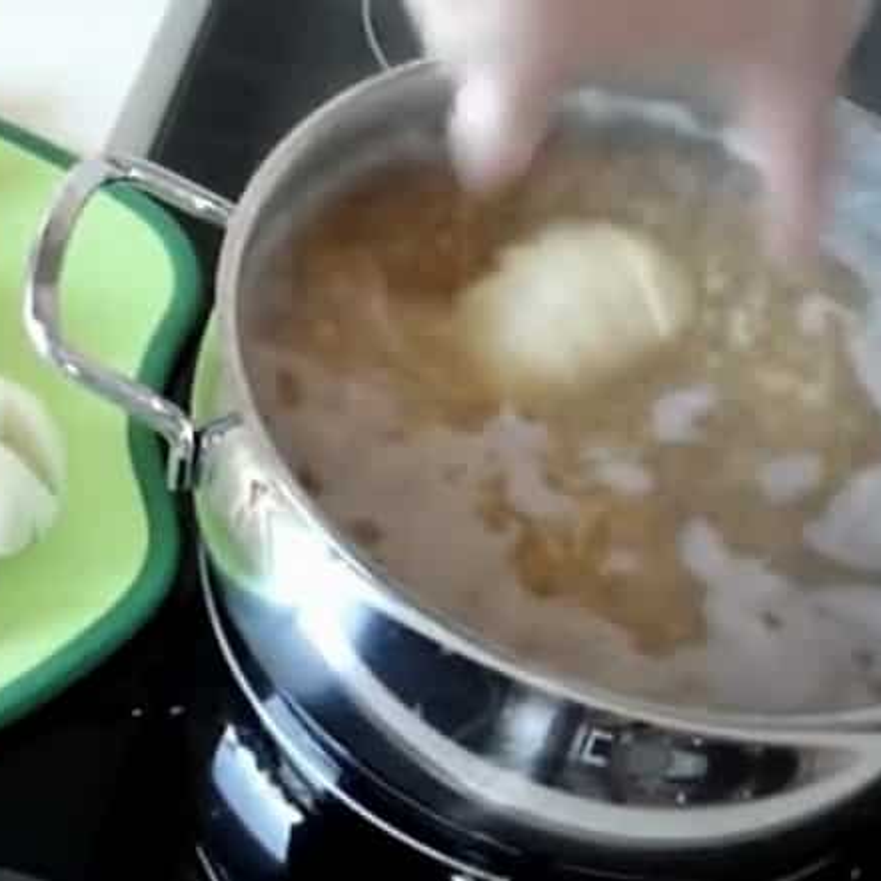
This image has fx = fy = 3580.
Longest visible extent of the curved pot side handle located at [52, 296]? 95 mm
